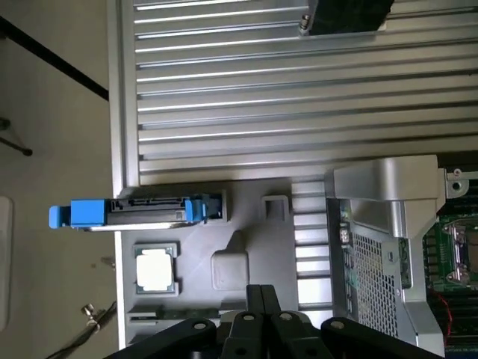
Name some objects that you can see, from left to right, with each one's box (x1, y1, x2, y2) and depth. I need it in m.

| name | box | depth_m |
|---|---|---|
| metal computer chassis | [326, 156, 453, 356] | 0.232 |
| green circuit board | [423, 215, 478, 292] | 0.336 |

